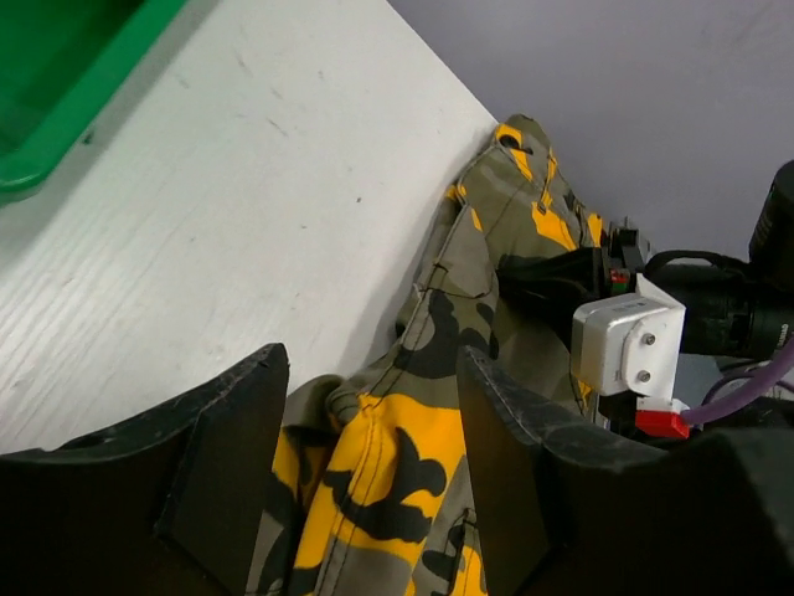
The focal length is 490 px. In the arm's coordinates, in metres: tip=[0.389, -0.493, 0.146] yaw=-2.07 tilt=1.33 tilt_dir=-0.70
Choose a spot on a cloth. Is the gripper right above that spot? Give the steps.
Cloth: pixel (370, 514)
Spot straight below the gripper: (222, 407)
Error right in the image ≈ 0.063 m
Error up in the image ≈ -0.049 m
Image right, in the arm's axes = (cos(yaw), sin(yaw)) = (cos(-2.07), sin(-2.07)) = (-0.479, -0.878)
Image up, in the arm's axes = (-sin(yaw), cos(yaw)) = (0.878, -0.479)
Move = error right * image right + error up * image up = 0.063 * (-0.479, -0.878) + (-0.049) * (0.878, -0.479) = (-0.073, -0.032) m
New position = tip + move = (0.389, -0.493) + (-0.073, -0.032) = (0.316, -0.525) m
Distance to move = sqrt((-0.073)^2 + (-0.032)^2) = 0.080 m
Lined up (within 0.02 m)? 0.080 >= 0.02, so no
